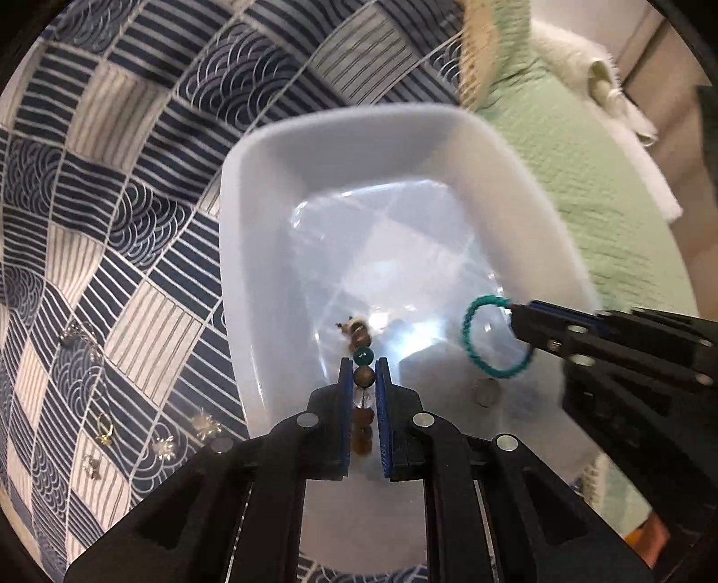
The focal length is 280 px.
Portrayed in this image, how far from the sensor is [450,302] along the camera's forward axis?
20.0 centimetres

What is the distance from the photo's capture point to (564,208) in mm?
183

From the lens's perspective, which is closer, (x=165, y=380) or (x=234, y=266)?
(x=234, y=266)

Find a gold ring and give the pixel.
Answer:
(106, 428)

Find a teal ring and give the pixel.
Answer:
(487,337)

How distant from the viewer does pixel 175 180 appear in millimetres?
174

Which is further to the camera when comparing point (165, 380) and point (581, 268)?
point (165, 380)

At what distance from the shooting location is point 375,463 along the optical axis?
159 millimetres

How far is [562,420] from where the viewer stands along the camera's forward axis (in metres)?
0.145

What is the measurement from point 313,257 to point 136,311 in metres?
0.154

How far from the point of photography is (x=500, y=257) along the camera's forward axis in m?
0.202

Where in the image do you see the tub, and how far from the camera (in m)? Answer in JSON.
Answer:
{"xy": [278, 148], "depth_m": 0.176}

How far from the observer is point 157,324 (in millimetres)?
170

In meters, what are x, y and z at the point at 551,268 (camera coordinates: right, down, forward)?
(0.133, -0.021, 0.155)

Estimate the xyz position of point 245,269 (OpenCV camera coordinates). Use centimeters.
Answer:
(-5.7, -1.5, 13.2)

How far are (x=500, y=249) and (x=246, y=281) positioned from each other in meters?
0.188

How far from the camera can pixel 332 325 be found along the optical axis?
0.619 feet

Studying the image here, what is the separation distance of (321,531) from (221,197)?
0.194 meters

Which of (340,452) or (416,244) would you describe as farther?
(416,244)

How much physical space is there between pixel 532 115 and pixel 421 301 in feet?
0.769
